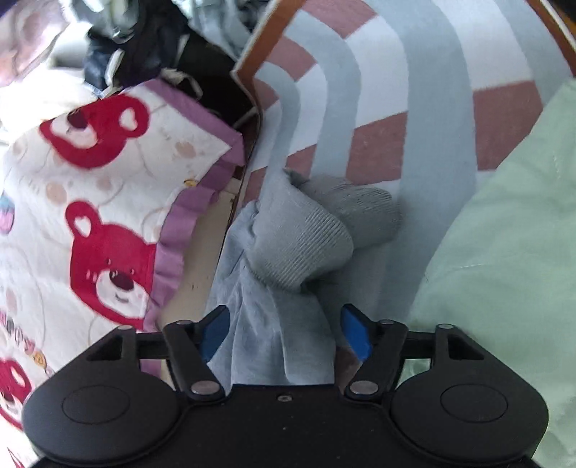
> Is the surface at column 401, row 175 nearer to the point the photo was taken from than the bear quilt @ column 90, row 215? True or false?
True.
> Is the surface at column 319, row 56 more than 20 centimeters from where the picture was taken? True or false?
True.
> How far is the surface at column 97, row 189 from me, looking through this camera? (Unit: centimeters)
Approximately 32.7 centimeters.
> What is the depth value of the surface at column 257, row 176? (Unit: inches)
Approximately 17.3 inches.
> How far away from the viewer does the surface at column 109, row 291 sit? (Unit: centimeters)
Approximately 37.8 centimeters.
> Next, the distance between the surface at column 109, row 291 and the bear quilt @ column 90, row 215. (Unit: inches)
Approximately 5.2 inches.
